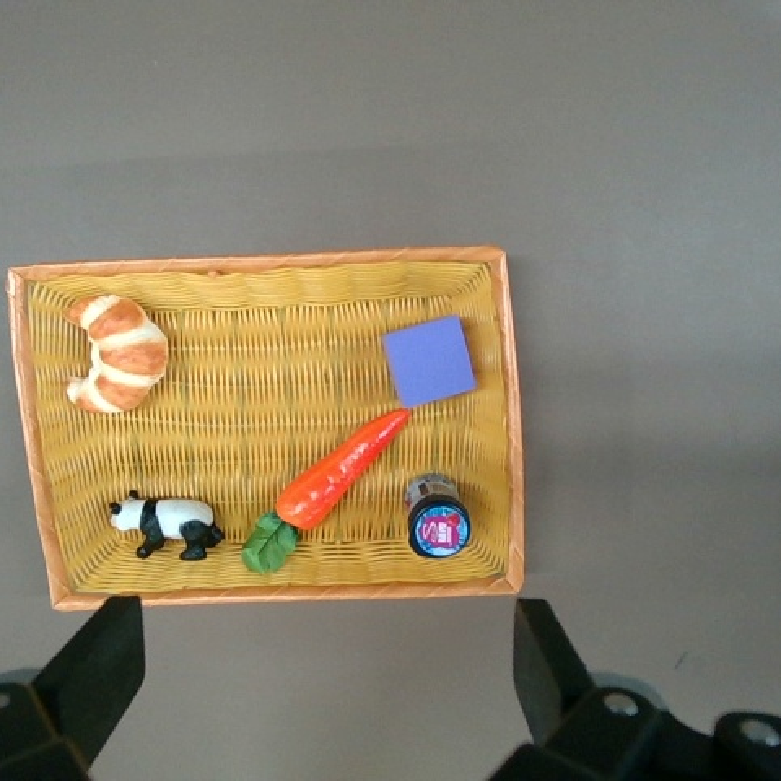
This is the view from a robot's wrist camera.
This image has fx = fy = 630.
Operator: What is the real-world size of the yellow-orange tray at <493, 293> at its longest? [inches]
Robot: ~15.6in
Operator: Compared to 7in, is the yellow-orange tray at <493, 293> wider?
Robot: Yes
Operator: Camera distance of the yellow-orange tray at <493, 293>? [inches]
Robot: ~19.7in
